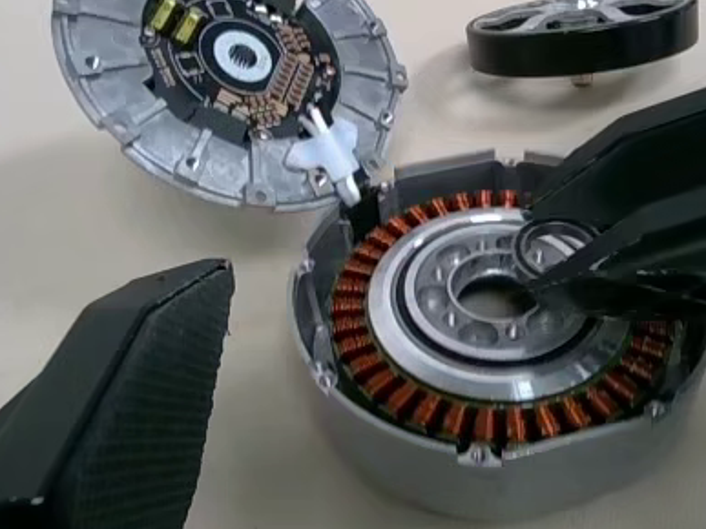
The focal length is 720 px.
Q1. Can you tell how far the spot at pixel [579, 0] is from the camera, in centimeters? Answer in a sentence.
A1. The z-distance from the camera to the spot at pixel [579, 0] is 24.0 cm.

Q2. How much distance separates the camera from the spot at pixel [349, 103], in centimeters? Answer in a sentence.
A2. Looking through the camera, the spot at pixel [349, 103] is about 18.8 cm away.

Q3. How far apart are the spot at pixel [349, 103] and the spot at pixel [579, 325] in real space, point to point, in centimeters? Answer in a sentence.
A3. The segment joining the spot at pixel [349, 103] and the spot at pixel [579, 325] has a length of 8.4 cm.

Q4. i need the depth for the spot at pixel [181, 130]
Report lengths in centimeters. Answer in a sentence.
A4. The spot at pixel [181, 130] sits 16.3 cm from the camera.

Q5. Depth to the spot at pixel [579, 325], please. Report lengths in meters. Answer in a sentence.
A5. The spot at pixel [579, 325] sits 0.146 m from the camera.

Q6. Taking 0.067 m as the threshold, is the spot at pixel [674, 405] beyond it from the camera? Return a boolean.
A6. true

